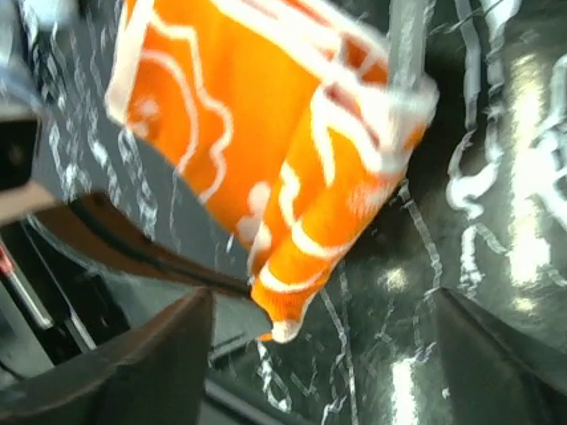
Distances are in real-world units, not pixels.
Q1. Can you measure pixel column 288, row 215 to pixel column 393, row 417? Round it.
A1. 0.14 metres

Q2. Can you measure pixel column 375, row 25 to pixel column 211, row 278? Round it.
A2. 0.14 metres

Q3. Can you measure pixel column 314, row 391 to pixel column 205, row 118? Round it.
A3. 0.19 metres

